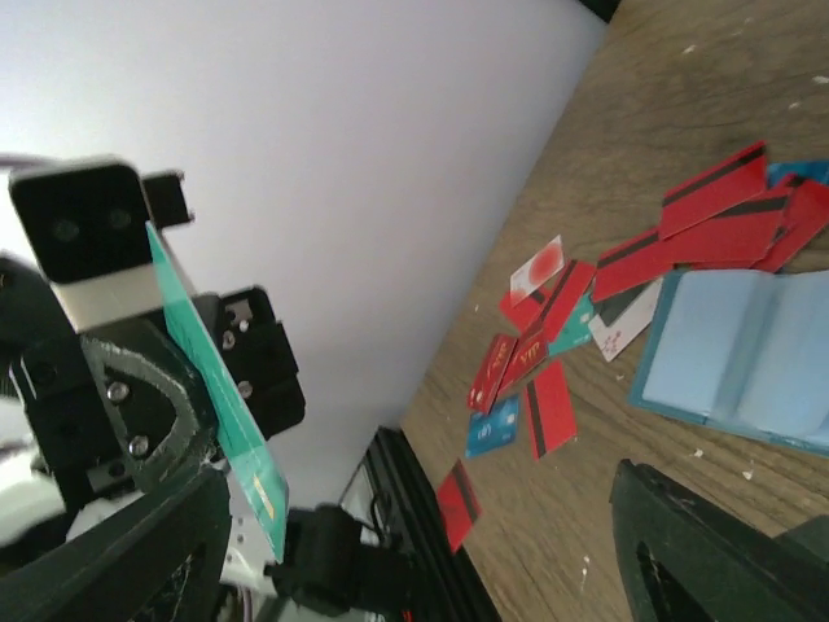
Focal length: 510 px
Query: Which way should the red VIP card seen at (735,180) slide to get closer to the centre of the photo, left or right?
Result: left
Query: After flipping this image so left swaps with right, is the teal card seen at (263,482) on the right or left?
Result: right
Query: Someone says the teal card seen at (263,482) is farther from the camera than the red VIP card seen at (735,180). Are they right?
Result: no
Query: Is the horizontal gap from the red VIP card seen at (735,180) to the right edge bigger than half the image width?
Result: no
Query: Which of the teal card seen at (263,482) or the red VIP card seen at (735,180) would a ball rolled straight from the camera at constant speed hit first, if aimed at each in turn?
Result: the teal card
